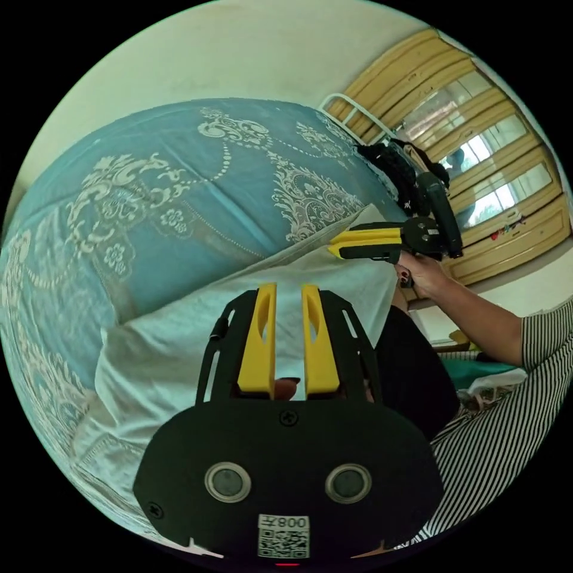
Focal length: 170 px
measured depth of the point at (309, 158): 54 cm
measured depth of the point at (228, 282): 27 cm
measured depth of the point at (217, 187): 33 cm
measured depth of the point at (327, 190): 51 cm
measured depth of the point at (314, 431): 4 cm
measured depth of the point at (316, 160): 55 cm
